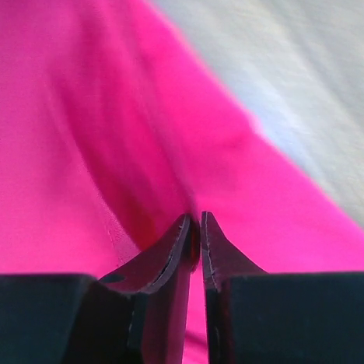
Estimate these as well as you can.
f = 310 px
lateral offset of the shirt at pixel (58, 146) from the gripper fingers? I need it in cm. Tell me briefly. Estimate: 6.5 cm to the left.
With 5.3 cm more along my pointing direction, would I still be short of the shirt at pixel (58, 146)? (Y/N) N
